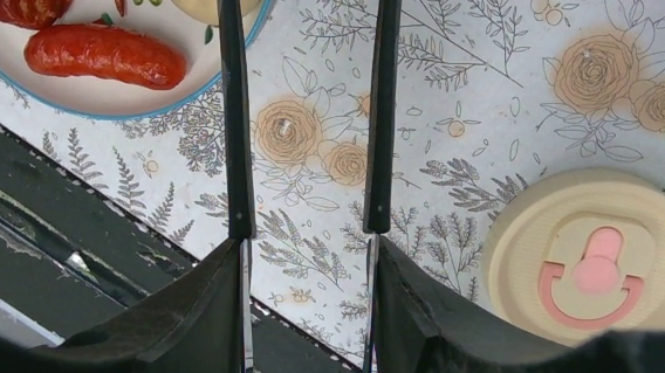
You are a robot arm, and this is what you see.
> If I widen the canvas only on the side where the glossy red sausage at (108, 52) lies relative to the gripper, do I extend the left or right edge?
left
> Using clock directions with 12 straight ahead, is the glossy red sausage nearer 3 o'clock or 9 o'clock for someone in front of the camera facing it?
3 o'clock
